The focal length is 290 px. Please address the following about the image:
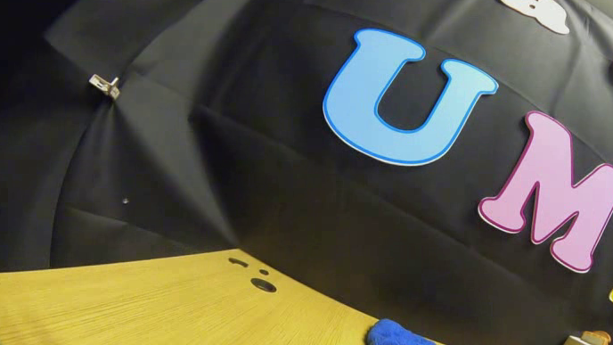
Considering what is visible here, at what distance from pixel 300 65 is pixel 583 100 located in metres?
0.70

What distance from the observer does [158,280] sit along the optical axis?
1.167 ft

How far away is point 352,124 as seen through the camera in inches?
22.72

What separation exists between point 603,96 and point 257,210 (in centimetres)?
96.8

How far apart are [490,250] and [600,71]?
712 mm

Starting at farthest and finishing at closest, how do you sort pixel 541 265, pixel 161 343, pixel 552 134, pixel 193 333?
pixel 552 134 > pixel 541 265 > pixel 193 333 > pixel 161 343

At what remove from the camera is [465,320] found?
1.510 ft

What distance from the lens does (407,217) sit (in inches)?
20.76

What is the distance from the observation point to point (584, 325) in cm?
33.7

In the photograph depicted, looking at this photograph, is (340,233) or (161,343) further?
(340,233)

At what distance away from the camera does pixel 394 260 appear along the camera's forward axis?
1.739 feet

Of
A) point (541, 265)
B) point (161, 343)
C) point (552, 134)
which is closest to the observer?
point (161, 343)

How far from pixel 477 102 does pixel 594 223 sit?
16.36 inches

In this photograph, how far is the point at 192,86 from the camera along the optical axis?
0.65 metres

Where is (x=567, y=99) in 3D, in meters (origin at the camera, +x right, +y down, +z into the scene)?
(0.594, -0.260, 0.466)

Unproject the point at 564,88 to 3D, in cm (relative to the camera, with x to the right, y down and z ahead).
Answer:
(59.5, -29.7, 47.3)

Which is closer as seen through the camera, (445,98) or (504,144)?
(504,144)

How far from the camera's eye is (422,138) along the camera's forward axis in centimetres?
53.6

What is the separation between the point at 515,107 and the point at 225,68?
0.68 meters

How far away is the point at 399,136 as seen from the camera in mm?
549

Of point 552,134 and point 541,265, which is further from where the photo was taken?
point 552,134

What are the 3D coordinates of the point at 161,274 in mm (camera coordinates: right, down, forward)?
(-239, 156, 383)

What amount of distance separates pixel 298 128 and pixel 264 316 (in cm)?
41.9
